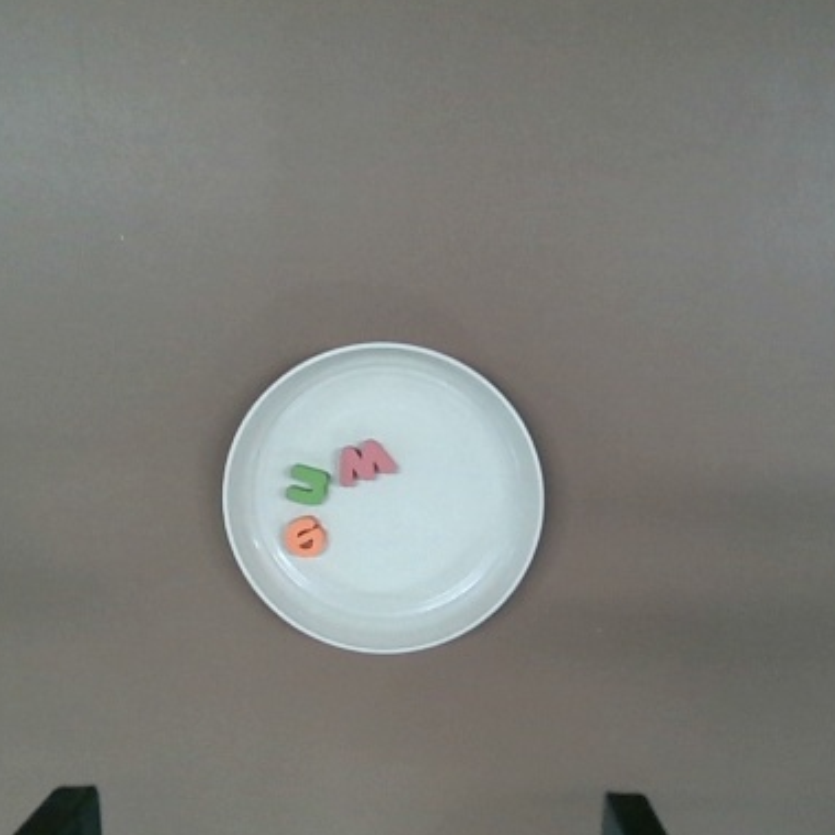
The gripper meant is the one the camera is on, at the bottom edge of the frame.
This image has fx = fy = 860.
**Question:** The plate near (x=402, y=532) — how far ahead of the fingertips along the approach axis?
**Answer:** approximately 39.1cm

